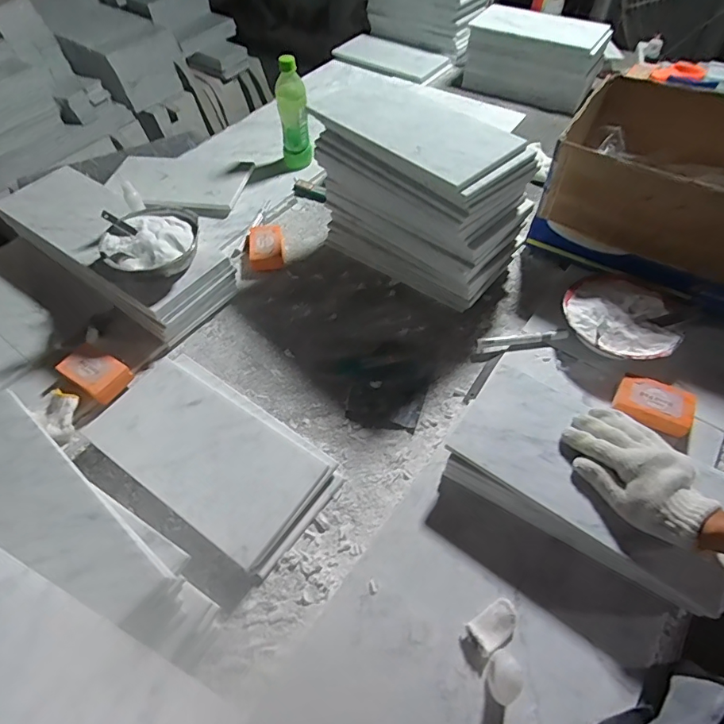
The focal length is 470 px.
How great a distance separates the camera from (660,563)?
1.548ft

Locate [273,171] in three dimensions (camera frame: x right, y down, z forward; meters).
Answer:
(-0.202, -0.435, 1.068)

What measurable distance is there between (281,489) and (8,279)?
68.9cm

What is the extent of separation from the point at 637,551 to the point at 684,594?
0.05 meters

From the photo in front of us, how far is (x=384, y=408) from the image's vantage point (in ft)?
2.19

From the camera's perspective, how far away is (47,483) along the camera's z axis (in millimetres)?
458

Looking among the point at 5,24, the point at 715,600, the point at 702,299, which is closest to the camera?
the point at 715,600

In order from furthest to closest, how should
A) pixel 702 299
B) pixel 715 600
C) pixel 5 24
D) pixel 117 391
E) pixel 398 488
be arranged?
pixel 5 24
pixel 702 299
pixel 117 391
pixel 398 488
pixel 715 600

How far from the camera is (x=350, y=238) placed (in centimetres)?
85.3

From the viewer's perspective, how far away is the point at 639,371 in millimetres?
649

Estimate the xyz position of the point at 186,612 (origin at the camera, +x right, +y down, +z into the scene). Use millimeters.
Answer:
(-171, 244, 455)

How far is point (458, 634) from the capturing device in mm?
493

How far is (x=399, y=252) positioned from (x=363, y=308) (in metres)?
0.11

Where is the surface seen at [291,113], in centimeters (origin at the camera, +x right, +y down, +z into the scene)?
(-14.5, -51.3, 96.3)

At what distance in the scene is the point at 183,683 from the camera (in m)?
0.34

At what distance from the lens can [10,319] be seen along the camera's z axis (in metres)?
0.77

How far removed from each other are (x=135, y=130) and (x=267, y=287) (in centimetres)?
156.9

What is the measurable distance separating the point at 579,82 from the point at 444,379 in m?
0.95

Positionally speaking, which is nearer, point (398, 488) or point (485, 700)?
point (485, 700)

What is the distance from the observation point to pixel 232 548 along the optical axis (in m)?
0.53

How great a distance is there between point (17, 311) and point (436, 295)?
27.73 inches

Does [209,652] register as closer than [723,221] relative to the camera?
Yes

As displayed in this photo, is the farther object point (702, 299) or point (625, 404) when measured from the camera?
point (702, 299)
